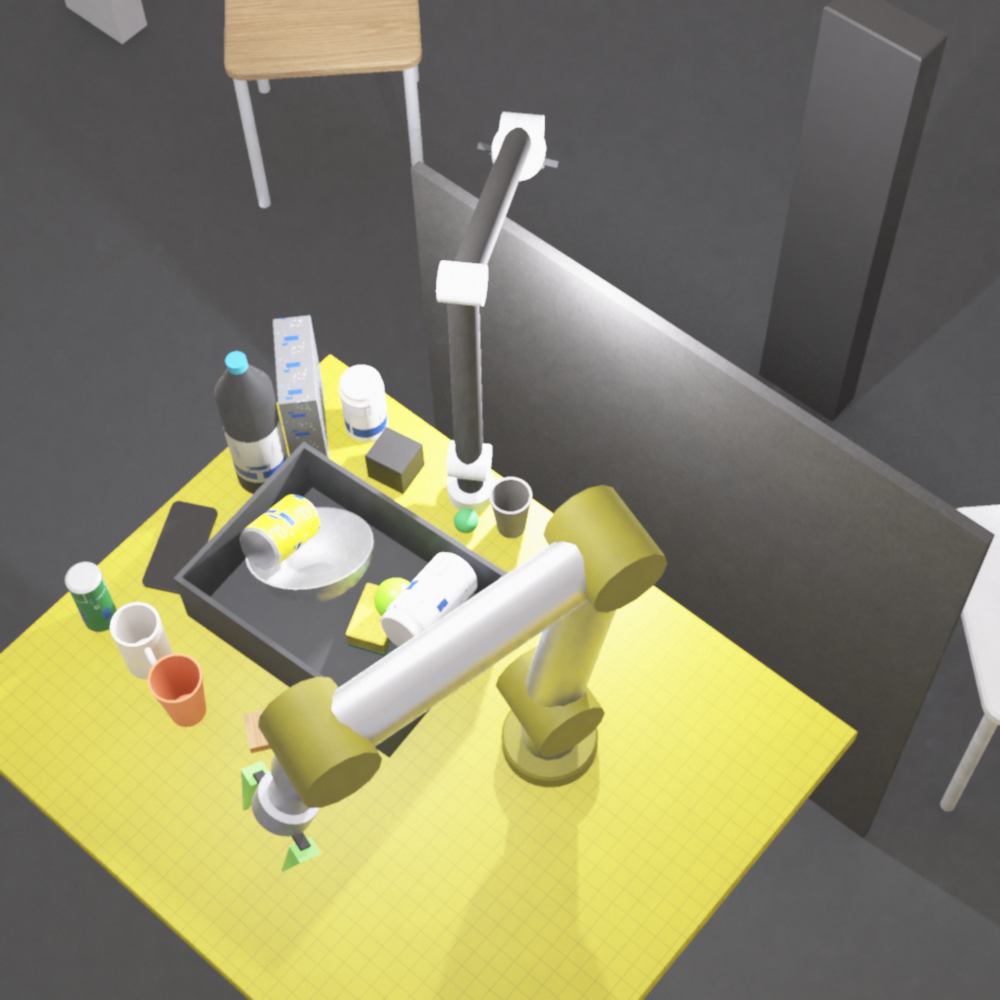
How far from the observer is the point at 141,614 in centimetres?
268.4

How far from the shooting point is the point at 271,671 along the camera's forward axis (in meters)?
2.703

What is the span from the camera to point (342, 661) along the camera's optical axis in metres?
2.724

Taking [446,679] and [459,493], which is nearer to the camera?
[446,679]

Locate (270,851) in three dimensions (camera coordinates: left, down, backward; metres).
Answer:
(0.328, 0.503, -2.573)

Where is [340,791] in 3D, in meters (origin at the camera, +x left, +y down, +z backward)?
(0.193, 0.353, -2.179)

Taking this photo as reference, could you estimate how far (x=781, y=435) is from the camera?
269.9 cm

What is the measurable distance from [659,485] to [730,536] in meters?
0.152

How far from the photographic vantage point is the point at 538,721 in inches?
97.02

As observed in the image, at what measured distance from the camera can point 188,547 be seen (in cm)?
282.7

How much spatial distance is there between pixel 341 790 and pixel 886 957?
1.606m

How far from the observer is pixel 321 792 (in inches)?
84.63

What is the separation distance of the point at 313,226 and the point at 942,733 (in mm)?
1898

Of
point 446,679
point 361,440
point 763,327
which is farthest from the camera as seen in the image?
point 763,327

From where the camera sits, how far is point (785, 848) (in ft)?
11.502

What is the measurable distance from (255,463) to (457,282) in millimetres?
541

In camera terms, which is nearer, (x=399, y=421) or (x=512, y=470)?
(x=399, y=421)
